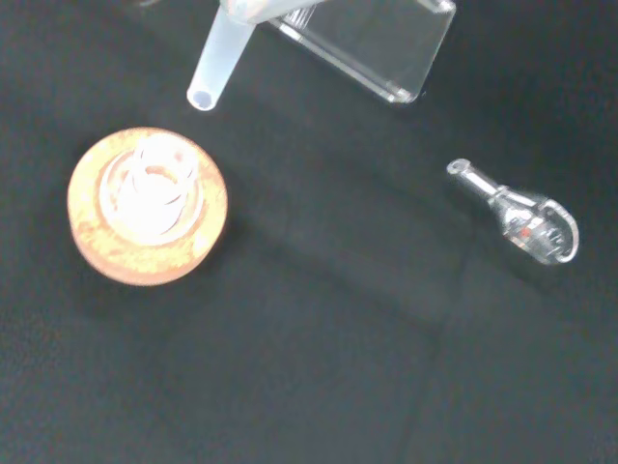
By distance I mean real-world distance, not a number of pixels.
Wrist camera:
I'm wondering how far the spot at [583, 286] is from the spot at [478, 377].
It comes to 114 mm.
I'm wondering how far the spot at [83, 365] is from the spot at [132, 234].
It comes to 71 mm.
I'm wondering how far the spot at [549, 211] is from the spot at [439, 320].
It comes to 112 mm.
